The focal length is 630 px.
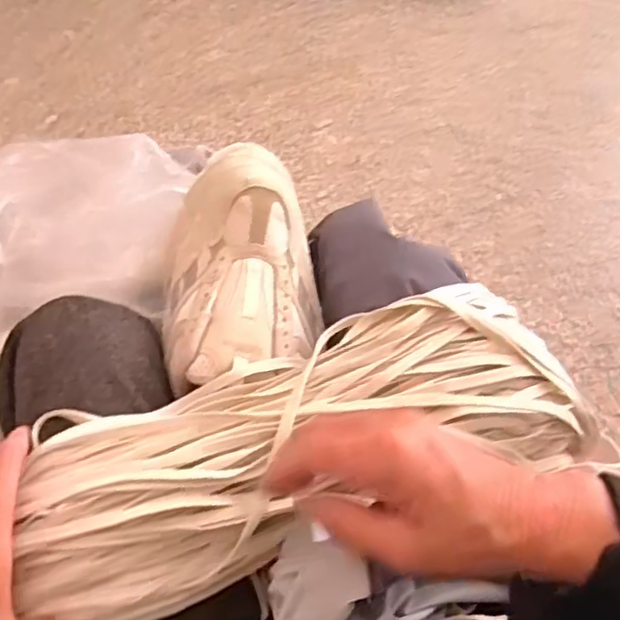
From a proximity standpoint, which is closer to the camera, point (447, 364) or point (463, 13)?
point (447, 364)

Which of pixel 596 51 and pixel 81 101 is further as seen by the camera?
pixel 596 51

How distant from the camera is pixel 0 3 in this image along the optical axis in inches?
51.69

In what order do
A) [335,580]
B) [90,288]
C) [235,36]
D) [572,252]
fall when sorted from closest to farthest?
1. [335,580]
2. [90,288]
3. [572,252]
4. [235,36]

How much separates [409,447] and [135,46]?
4.037ft

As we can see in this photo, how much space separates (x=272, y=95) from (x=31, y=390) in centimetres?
94.9

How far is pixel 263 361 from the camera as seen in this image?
17.77 inches

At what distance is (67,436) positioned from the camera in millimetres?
394

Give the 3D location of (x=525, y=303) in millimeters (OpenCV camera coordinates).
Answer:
(351, -11, 1027)

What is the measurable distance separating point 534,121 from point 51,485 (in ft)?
3.886

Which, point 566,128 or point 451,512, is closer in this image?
point 451,512

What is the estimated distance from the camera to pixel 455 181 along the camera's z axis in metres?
1.164

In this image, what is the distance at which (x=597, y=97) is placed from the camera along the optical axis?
1.311 meters

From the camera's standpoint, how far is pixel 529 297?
1036 millimetres

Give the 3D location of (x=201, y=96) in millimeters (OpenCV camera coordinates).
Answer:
(-212, -416, 1222)

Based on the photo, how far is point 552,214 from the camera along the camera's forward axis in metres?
1.135

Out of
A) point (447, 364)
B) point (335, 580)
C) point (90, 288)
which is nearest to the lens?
point (335, 580)

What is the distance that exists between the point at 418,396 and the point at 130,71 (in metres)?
1.076

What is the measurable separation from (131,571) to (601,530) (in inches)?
10.21

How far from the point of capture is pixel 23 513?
36.2 centimetres

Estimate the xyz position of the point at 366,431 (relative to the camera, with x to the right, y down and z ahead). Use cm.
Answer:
(2.6, 5.7, 29.5)

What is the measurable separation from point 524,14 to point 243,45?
2.120 feet

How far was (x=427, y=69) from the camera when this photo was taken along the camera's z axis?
1.304 meters
